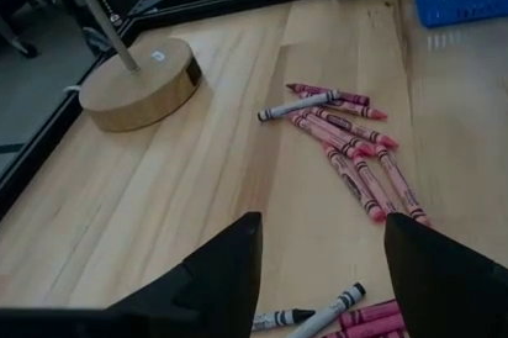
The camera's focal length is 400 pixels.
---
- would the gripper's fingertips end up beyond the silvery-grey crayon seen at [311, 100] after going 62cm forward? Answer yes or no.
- yes
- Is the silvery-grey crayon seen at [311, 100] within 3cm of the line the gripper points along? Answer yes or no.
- yes
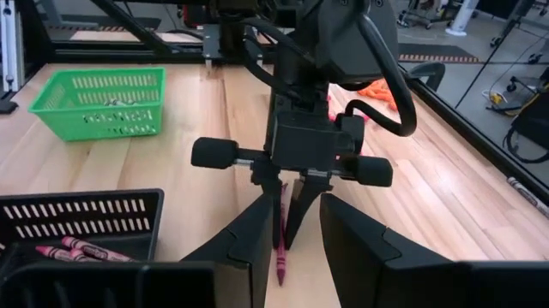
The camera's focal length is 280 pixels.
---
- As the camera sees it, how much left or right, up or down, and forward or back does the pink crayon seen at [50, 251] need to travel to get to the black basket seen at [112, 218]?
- 4.9cm right, 2.8cm up, 1.2cm forward
